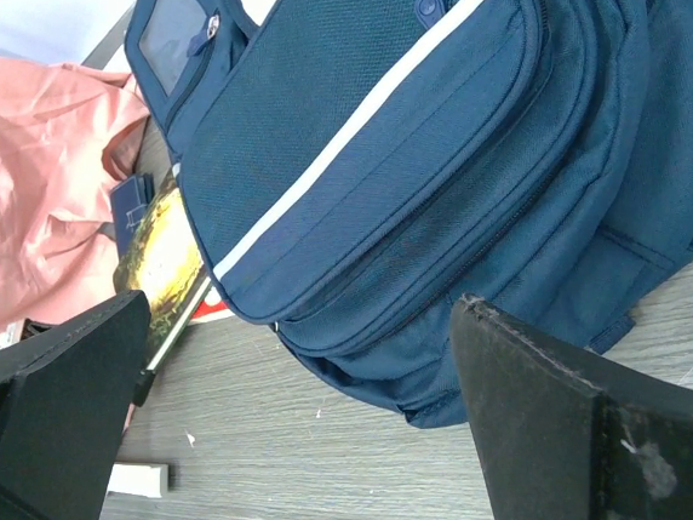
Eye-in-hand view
Q1. How far away from the fingertips is the bag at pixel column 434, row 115? Tell me briefly.
A1. The bag lies roughly 12.7 centimetres from the fingertips.

